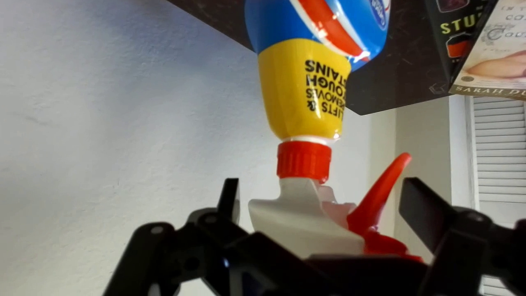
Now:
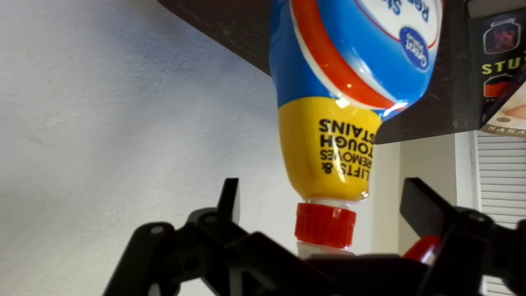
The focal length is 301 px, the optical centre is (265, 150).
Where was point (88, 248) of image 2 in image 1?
[87, 219]
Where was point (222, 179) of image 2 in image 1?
[214, 155]
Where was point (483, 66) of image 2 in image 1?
[441, 26]
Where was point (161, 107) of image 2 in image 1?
[150, 86]
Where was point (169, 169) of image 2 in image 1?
[161, 146]
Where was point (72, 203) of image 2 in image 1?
[70, 178]
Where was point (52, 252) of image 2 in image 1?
[53, 223]
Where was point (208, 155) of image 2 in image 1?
[199, 132]
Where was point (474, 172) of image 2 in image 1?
[470, 145]
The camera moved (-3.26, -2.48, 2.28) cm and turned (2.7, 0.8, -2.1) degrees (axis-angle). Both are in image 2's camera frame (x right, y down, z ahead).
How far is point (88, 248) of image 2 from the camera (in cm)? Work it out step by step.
In image 1: (87, 219)
Lens distortion: small
With the camera's turn undone = (87, 219) rotated by (-2.7, -0.8, 2.1) degrees = (76, 228)
Parallax in y = 228 - 248 = -20 px
Pixels from centre = 228 - 150 = 78 px
Depth = (focal length * move down - pixels from centre * move ahead) / parallax = (301 * (-2.48) - 78 * 2.28) / (-20) = (-746.48 - 177.84) / (-20) = -924.32 / (-20) = 46.2 cm
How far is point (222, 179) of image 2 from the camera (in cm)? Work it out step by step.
In image 1: (214, 155)
Lens distortion: small
With the camera's turn undone = (214, 155) rotated by (-2.7, -0.8, 2.1) degrees = (209, 167)
Parallax in x = 209 - 222 = -13 px
Pixels from centre = 209 - 265 = -56 px
Depth = (focal length * move right - pixels from centre * move ahead) / parallax = (301 * (-3.26) - (-56) * 2.28) / (-13) = (-981.26 - (-127.68)) / (-13) = -853.58 / (-13) = 65.7 cm
